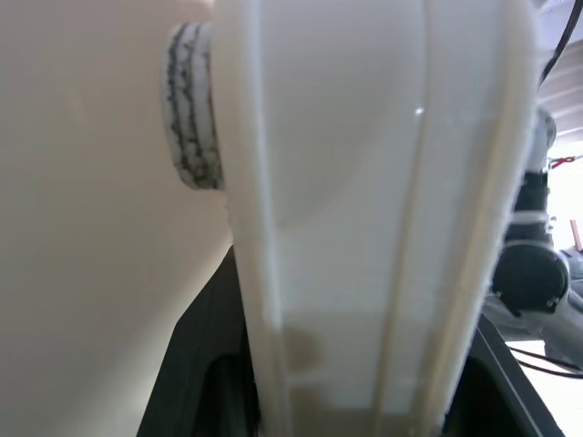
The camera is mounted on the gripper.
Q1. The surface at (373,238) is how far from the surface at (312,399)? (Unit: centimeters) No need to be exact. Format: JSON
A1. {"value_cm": 3}

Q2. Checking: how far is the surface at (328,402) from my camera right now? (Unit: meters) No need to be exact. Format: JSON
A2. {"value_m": 0.06}

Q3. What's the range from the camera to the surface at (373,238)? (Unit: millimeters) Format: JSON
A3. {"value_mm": 55}

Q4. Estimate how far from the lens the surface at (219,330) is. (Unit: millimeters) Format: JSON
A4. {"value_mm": 61}

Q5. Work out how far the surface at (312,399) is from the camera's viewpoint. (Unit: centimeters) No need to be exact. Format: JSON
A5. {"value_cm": 6}

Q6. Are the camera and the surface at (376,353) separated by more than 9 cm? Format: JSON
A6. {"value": false}

